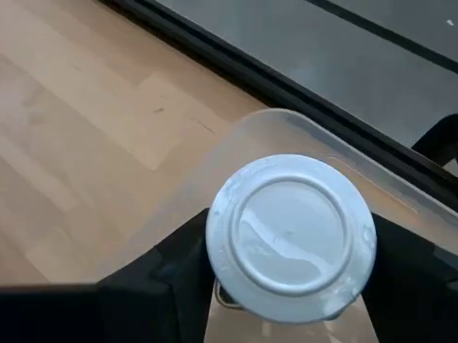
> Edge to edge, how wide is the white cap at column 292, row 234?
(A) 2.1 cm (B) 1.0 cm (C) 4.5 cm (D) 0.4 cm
(C)
